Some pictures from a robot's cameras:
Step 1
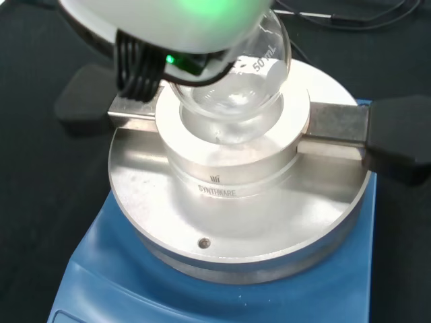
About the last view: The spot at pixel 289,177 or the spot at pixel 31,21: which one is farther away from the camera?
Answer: The spot at pixel 31,21, it's more distant.
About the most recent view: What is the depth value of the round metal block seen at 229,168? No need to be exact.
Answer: Somewhere near 0.19 metres.
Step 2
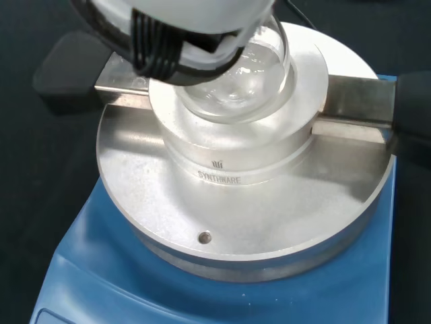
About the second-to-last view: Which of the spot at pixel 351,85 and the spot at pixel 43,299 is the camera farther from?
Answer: The spot at pixel 351,85 is further.
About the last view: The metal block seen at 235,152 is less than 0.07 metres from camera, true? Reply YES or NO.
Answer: NO
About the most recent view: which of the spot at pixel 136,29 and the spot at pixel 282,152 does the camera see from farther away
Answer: The spot at pixel 282,152, by depth.
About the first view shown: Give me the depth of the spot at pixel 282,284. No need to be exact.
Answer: It's 0.21 metres away.
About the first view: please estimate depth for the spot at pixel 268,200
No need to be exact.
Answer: Depth: 0.20 metres.
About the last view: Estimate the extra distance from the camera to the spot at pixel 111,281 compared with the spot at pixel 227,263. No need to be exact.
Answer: Depth difference is 0.03 metres.
